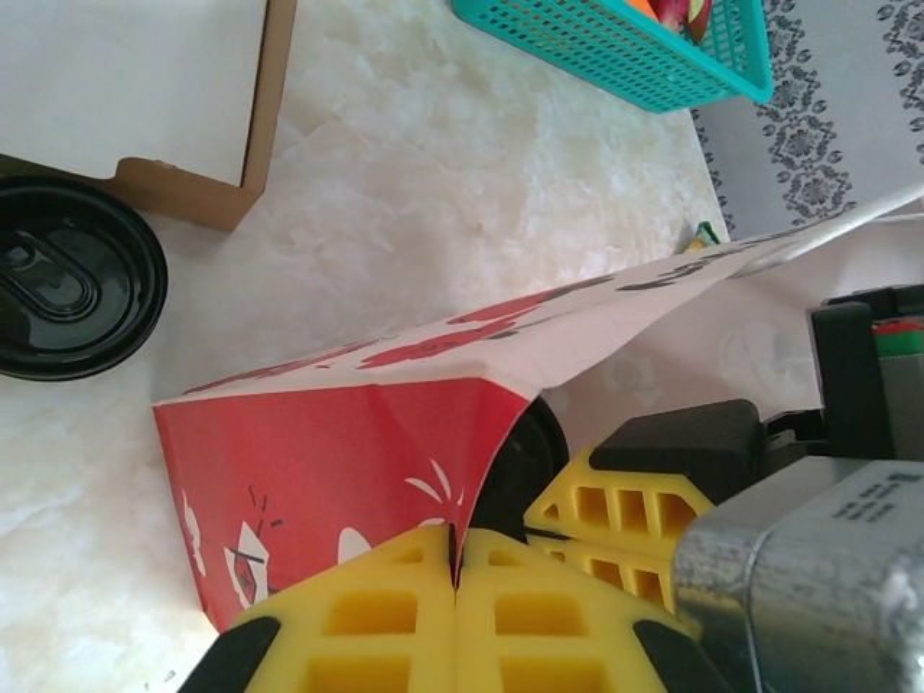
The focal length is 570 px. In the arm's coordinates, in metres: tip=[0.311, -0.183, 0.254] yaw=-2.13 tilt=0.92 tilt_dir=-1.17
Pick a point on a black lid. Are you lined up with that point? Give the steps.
Black lid: at (81, 260)
Where the gripper would land if it went straight down: (307, 537)
Offset right in the picture ≈ -0.055 m
Offset up in the picture ≈ 0.116 m
Picture right, in the arm's axes = (cos(yaw), sin(yaw)) = (cos(-2.13), sin(-2.13)) = (-0.531, -0.848)
Picture up, in the arm's axes = (-sin(yaw), cos(yaw)) = (0.848, -0.531)
Move = offset right × picture right + offset up × picture up = -0.055 × (-0.531, -0.848) + 0.116 × (0.848, -0.531) = (0.128, -0.015) m
Target = tip + move = (0.311, -0.183) + (0.128, -0.015) = (0.439, -0.198) m
Length of the move = √(0.128² + (-0.015)²) = 0.129 m
Lined up (within 0.02 m)? 0.129 ≥ 0.02, so no
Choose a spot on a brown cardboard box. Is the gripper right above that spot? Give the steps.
Brown cardboard box: at (155, 186)
Where the gripper would land if it went straight down: (307, 537)
Offset right in the picture ≈ -0.031 m
Offset up in the picture ≈ 0.153 m
Picture right, in the arm's axes = (cos(yaw), sin(yaw)) = (cos(-2.13), sin(-2.13)) = (-0.531, -0.848)
Picture up, in the arm's axes = (-sin(yaw), cos(yaw)) = (0.848, -0.531)
Move = offset right × picture right + offset up × picture up = -0.031 × (-0.531, -0.848) + 0.153 × (0.848, -0.531) = (0.146, -0.055) m
Target = tip + move = (0.311, -0.183) + (0.146, -0.055) = (0.457, -0.238) m
Length of the move = √(0.146² + (-0.055)²) = 0.156 m
Lined up (within 0.02 m)? 0.156 ≥ 0.02, so no
